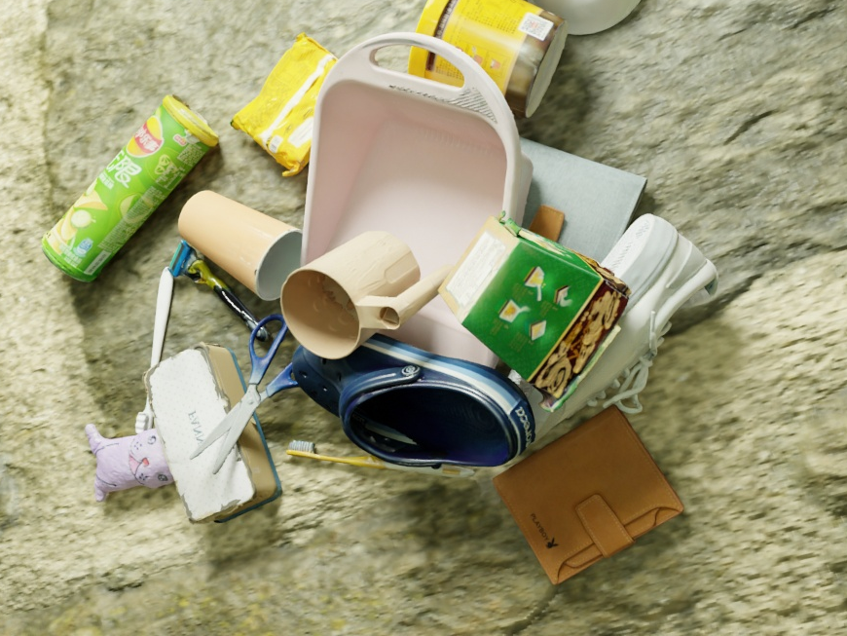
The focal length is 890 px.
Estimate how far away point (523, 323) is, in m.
0.659
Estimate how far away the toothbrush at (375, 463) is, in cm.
85.1
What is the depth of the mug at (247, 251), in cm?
90.5
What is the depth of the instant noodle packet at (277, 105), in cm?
91.7
